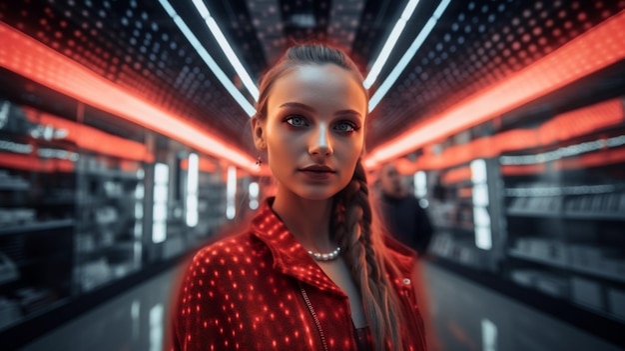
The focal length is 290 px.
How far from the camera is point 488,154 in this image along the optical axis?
15.0 ft

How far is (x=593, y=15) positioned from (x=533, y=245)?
3260 millimetres

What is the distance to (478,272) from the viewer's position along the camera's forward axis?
4.64m

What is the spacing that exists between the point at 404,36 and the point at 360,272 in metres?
0.77

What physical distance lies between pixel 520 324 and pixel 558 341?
361 millimetres

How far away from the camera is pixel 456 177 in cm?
555

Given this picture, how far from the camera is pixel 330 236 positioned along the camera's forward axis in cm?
86

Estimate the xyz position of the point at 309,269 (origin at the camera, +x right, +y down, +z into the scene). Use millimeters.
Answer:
(-8, 215, 662)

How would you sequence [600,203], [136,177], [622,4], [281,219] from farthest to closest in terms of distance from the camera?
[136,177] > [600,203] > [622,4] > [281,219]

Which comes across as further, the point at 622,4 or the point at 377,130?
the point at 377,130

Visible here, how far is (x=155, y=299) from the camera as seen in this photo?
3896mm

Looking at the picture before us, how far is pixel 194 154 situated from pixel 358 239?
22.3 ft

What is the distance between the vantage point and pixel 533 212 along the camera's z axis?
3.83 metres

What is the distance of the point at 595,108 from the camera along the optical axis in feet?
9.97

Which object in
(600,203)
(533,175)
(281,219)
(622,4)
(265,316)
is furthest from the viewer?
(533,175)

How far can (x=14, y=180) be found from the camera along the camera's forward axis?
2812 millimetres

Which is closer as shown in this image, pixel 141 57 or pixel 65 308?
pixel 141 57

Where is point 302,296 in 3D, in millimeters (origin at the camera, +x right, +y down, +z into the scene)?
(-23, 269, 643)

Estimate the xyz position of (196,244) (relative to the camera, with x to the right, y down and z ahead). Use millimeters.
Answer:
(-2916, 1727, 7234)

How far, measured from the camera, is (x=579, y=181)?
130 inches

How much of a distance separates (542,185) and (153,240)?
6.33m

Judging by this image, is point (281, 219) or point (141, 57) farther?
point (141, 57)

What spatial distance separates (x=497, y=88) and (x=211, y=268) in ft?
9.15
